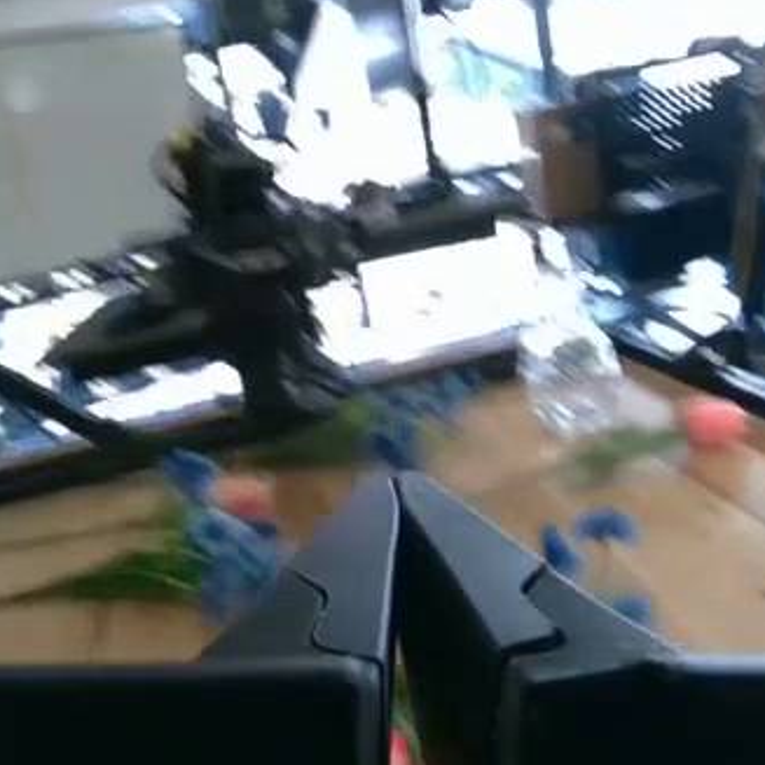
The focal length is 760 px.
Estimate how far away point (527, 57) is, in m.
3.516
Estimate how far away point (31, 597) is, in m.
0.546
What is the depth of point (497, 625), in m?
0.063
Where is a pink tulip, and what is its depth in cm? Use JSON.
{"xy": [712, 419], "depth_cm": 54.6}
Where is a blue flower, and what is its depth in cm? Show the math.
Location: (602, 525)
Opposite edges: (576, 522), (635, 527)
Apparent span = sqrt((635 - 576)^2 + (527 - 522)^2) = 59 px
Physical span ≈ 3.1 cm
Distance from the camera = focal length * physical span / apparent span = 760 * 3.1 / 59 = 39.9 cm
